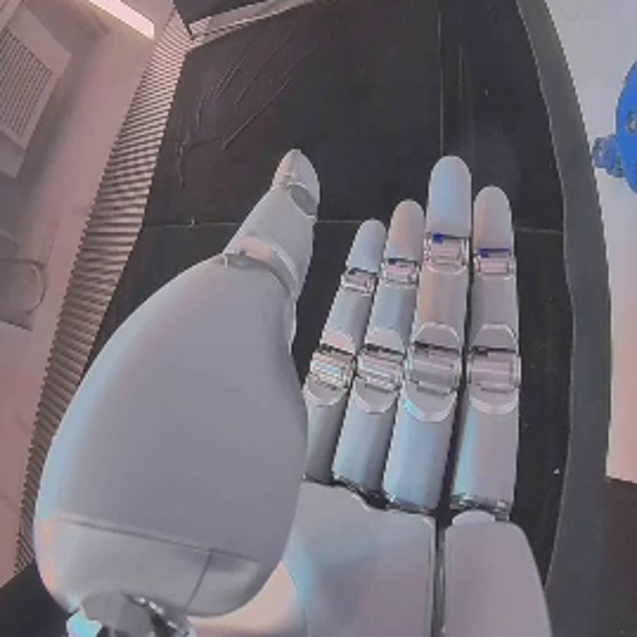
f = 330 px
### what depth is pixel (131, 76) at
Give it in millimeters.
1666 millimeters.

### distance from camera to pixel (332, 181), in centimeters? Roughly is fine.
82 centimeters.

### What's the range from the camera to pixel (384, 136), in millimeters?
788 millimeters.

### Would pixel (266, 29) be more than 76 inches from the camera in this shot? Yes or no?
No.

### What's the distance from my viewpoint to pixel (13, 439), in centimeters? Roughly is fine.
126 centimeters.

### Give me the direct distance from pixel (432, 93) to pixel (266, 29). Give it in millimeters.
760 millimeters.

